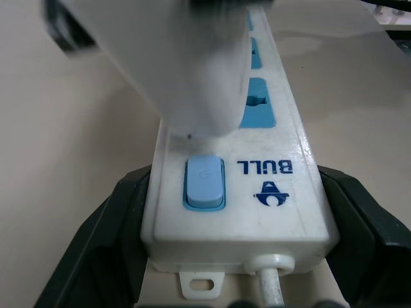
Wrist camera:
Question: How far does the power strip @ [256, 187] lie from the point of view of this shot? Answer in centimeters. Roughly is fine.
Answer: That's 8 centimeters.

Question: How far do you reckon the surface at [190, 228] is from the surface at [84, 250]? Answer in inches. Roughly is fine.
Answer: I'd say 1 inch.

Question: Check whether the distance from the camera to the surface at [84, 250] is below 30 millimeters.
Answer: No.

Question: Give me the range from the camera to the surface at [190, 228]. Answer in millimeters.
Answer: It's about 71 millimeters away.

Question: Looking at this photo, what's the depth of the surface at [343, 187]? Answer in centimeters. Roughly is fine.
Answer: 7 centimeters or so.

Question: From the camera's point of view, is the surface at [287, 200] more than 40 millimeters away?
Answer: Yes.

